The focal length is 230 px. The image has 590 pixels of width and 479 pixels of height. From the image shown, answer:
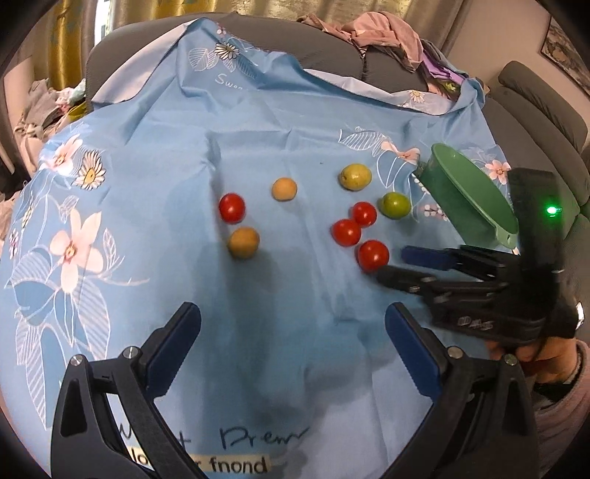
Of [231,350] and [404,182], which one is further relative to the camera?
[404,182]

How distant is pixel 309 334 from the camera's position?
0.527ft

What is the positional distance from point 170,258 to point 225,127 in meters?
0.18

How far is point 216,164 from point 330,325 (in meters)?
0.21

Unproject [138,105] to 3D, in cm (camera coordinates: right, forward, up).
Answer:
(-27.2, 26.7, 23.4)

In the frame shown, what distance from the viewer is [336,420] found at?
10.9cm

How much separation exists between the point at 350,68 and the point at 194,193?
0.60 meters

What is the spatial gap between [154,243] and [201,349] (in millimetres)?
102

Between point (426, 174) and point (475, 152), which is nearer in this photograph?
point (426, 174)

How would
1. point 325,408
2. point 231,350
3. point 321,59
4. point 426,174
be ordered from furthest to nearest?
point 321,59, point 426,174, point 231,350, point 325,408

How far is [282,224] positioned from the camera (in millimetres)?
223

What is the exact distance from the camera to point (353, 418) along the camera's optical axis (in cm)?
11.3

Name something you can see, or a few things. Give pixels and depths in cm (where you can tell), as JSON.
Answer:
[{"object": "blue flowered cloth", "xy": [147, 177], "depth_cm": 20.0}, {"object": "grey sofa", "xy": [534, 96]}]

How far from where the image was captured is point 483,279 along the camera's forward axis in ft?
0.48

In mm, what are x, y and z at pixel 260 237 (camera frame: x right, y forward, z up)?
(-32, 208, 3)

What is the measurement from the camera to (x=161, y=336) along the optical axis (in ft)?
0.24

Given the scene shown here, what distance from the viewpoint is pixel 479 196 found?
334 mm

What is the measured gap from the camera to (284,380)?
116 millimetres
